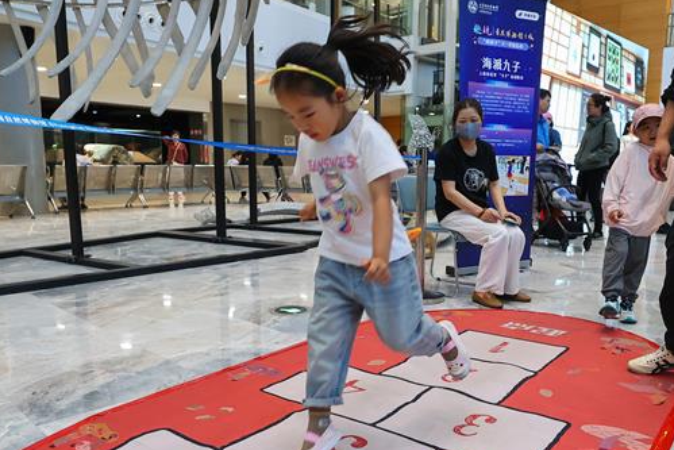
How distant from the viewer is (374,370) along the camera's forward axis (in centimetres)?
246

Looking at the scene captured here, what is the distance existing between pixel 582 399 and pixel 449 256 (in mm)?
3524

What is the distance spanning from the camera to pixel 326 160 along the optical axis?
1.77m

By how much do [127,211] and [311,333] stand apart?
10351 millimetres

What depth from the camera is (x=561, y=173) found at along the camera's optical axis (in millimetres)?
6358

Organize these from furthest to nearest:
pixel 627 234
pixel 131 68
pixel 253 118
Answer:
pixel 253 118
pixel 131 68
pixel 627 234

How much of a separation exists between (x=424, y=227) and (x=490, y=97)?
143 centimetres

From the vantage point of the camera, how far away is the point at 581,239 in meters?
6.92

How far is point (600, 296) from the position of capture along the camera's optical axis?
390cm

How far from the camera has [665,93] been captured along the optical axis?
2305 mm

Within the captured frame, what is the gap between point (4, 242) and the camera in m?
6.58

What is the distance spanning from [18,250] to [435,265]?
3764mm

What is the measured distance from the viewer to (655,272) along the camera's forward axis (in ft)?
16.0

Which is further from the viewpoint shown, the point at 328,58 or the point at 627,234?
the point at 627,234

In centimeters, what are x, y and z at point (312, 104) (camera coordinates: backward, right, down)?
(-166, -6, -33)

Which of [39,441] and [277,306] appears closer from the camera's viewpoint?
[39,441]

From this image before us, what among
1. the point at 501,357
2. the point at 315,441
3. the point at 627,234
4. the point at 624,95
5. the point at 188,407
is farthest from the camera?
the point at 624,95

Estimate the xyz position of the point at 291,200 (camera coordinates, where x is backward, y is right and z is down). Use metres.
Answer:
(-13.62, -1.04, -0.53)

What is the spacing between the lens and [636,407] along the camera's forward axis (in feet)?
6.75

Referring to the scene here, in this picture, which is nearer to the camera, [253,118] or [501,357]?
[501,357]

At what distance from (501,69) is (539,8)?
631 millimetres

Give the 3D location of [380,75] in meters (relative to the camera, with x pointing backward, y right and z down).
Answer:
(-1.95, 0.15, -0.49)

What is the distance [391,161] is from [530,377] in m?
1.25
